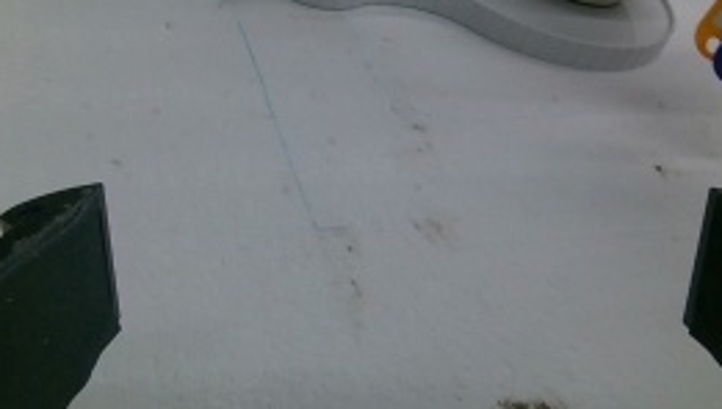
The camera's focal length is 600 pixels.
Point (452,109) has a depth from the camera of 0.27 metres.
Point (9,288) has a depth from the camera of 0.06 metres.
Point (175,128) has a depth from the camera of 0.22 metres.
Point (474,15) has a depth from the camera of 0.32 metres.
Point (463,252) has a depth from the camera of 0.22 metres.
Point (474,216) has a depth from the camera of 0.23 metres.
